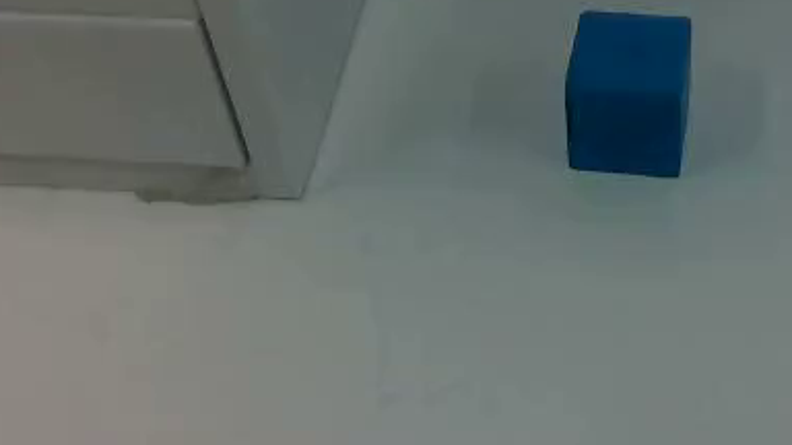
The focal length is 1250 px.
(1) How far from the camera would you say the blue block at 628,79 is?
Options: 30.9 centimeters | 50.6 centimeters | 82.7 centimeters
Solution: 50.6 centimeters
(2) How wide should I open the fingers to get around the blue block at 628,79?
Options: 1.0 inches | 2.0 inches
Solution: 2.0 inches
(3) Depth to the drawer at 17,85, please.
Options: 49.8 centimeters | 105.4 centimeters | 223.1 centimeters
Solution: 49.8 centimeters
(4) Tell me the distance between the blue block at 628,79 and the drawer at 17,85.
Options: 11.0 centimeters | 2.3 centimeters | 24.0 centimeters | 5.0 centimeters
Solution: 24.0 centimeters
